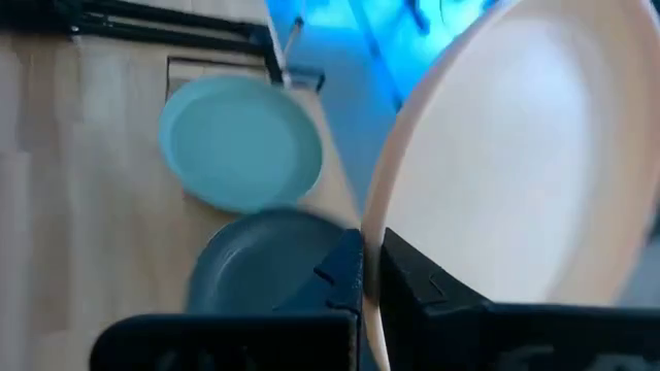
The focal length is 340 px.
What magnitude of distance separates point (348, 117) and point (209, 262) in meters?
1.817

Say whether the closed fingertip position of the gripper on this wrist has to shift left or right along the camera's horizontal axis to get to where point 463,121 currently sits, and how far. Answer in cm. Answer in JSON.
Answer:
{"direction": "right", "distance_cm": 4.0}

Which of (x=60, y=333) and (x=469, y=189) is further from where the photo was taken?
(x=60, y=333)

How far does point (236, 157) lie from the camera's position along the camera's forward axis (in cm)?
38.5

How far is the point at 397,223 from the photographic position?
4.68 inches

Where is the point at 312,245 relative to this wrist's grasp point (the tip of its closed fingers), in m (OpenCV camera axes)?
(-0.034, 0.042, 0.232)

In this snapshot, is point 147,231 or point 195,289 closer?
point 195,289

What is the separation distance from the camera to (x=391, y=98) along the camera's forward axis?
91.34 inches

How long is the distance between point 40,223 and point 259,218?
28.9cm

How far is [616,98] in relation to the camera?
0.178 meters

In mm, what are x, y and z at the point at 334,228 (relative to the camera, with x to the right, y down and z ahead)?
(-2, 44, 355)

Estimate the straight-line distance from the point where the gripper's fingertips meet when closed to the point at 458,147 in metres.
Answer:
0.059

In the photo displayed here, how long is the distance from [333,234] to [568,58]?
25.3 centimetres

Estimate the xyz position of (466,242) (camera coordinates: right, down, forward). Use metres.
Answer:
(0.060, 0.026, 0.153)

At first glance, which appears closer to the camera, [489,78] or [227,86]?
[489,78]

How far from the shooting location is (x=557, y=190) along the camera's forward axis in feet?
0.602

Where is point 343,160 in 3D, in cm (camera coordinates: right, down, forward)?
(4.1, -14.2, 184.0)

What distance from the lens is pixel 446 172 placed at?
136mm

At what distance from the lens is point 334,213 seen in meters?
0.407

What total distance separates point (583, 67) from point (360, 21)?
2776 mm

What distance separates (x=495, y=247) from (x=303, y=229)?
20.9 centimetres

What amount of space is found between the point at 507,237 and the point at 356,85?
216.6 cm

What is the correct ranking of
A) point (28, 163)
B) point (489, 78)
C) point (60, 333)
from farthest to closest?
point (28, 163) > point (60, 333) > point (489, 78)

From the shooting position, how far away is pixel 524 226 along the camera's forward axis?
176 millimetres

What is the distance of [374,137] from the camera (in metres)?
2.047

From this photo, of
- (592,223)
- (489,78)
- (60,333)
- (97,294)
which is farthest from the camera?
(97,294)

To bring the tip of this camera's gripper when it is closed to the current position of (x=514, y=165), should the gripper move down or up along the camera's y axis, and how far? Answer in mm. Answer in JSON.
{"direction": "up", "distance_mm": 29}
